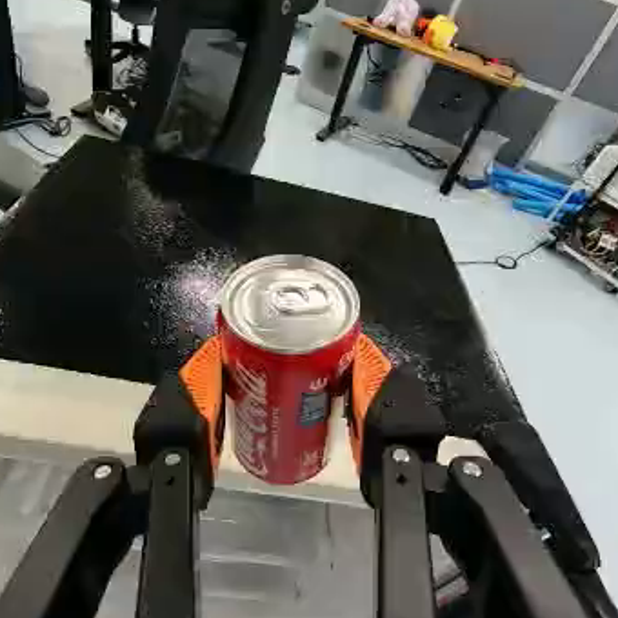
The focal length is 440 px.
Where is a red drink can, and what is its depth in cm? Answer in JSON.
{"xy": [288, 373], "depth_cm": 16.2}
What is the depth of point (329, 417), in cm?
18.9
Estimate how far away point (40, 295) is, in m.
0.328
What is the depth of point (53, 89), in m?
2.471
